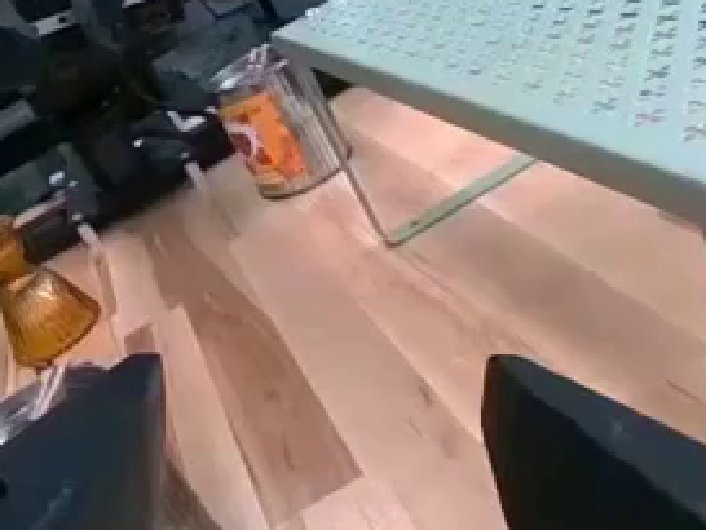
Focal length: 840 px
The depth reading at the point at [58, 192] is 808 mm.
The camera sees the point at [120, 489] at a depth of 82 mm.
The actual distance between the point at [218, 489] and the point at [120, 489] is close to 308 mm.
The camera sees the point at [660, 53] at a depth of 226 mm.
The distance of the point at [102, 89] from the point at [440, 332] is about 428 mm.
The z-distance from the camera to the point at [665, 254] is 393 mm.
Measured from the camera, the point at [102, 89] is 703 mm away.
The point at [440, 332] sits 410 mm from the camera.
